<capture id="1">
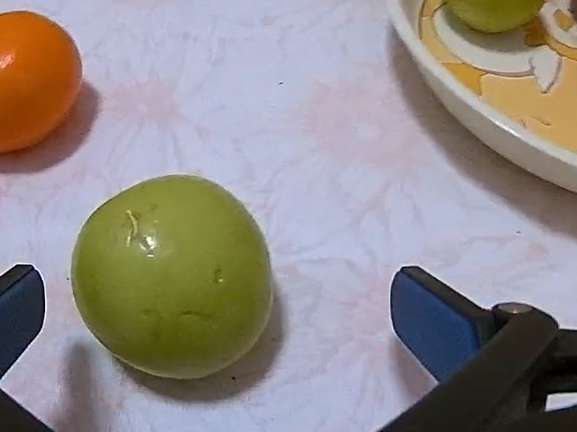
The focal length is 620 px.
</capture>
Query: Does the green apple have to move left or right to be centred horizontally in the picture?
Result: Right
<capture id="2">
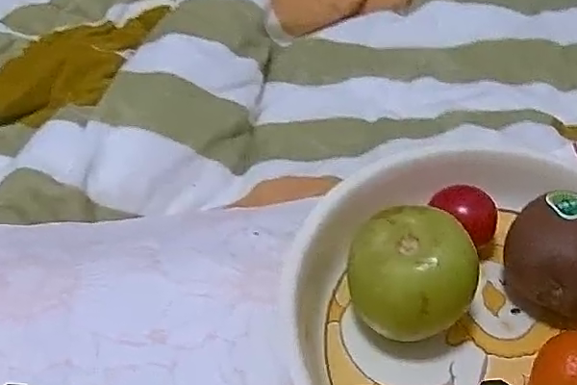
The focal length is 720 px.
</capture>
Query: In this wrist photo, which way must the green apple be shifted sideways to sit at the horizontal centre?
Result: Left
